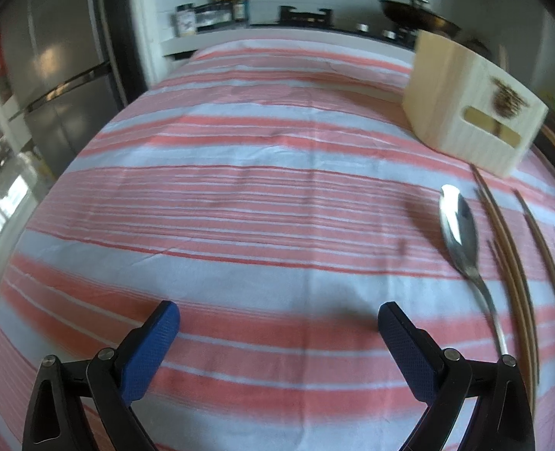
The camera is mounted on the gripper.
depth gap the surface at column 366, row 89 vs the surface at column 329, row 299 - 182 mm
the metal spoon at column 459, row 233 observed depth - 121 mm
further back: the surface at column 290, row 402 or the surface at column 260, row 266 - The surface at column 260, row 266
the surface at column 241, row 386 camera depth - 89 mm
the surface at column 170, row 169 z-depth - 179 mm
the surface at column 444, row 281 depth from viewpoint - 120 mm
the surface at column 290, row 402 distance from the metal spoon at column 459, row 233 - 140 mm
